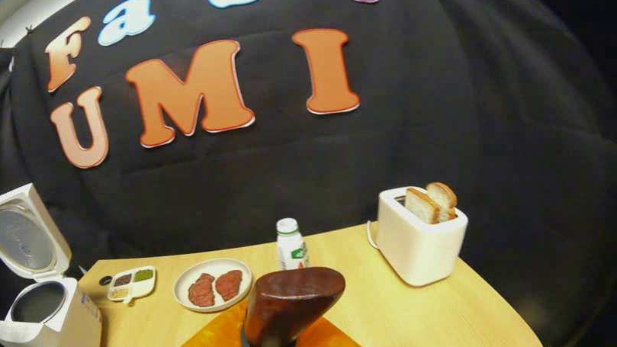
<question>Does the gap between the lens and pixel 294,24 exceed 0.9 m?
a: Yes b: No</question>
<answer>b: No</answer>
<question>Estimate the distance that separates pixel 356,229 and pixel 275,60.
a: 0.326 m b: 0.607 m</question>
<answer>b: 0.607 m</answer>
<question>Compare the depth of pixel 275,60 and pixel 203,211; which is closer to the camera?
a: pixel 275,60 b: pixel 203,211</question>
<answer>a: pixel 275,60</answer>
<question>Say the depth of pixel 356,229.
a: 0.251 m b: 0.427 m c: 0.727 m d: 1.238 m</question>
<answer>c: 0.727 m</answer>
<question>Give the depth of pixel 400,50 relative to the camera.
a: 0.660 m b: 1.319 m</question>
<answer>a: 0.660 m</answer>
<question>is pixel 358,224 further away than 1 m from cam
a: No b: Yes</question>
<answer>a: No</answer>
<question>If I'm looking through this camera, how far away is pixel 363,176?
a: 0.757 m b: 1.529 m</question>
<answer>a: 0.757 m</answer>
